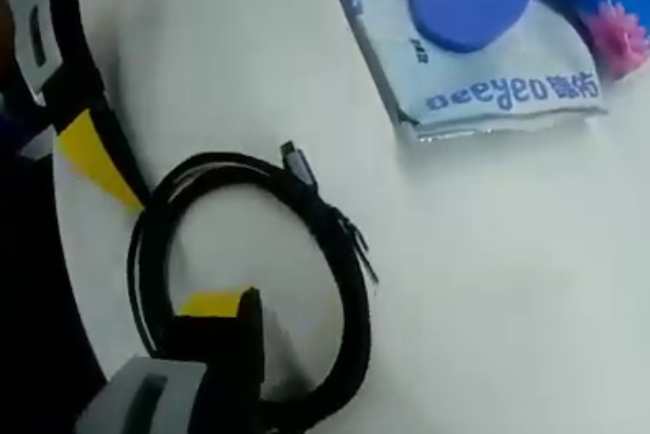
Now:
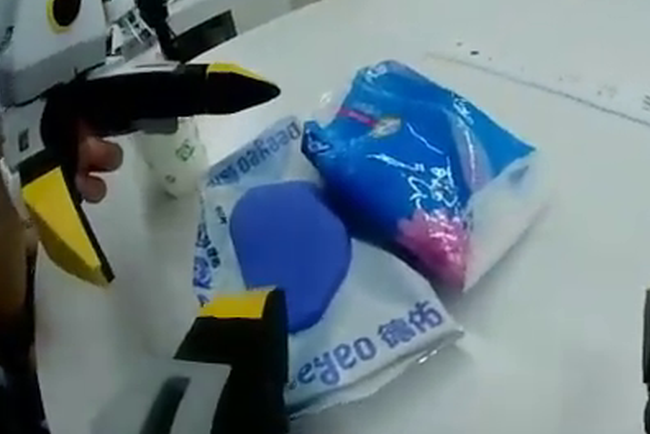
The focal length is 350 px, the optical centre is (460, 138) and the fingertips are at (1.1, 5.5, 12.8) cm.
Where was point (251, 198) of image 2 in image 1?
out of view
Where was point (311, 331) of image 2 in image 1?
[473, 56]
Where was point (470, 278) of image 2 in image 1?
[630, 75]
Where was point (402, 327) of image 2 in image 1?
[567, 86]
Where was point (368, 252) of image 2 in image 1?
[544, 11]
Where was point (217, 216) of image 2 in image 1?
out of view
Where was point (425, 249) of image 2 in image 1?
[608, 34]
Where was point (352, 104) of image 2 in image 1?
out of view
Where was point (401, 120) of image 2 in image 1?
out of view
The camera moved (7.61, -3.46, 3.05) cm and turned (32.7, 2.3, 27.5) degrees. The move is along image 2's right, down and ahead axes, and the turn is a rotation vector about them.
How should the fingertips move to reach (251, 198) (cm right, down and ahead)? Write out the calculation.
In image 1: out of view, so can't triangulate
Estimated depth ≈ 20.3 cm
Right of the camera ≈ -14.1 cm
Down from the camera ≈ 4.0 cm
Offset = (right, down, depth) - fingertips = (-14.1, 4.0, 20.3) - (1.1, 5.5, 12.8) = (-15.2, -1.5, 7.5) cm
If I closed now, would that point be between the fingertips? no
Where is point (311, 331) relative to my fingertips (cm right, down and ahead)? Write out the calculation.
In image 1: (473, 56)
Lens distortion: too large to triangulate
Estimated depth ≈ 13.9 cm
Right of the camera ≈ -7.2 cm
Down from the camera ≈ 9.3 cm
Offset = (right, down, depth) - fingertips = (-7.2, 9.3, 13.9) - (1.1, 5.5, 12.8) = (-8.3, 3.8, 1.1) cm
If I closed now, would that point be between the fingertips? no
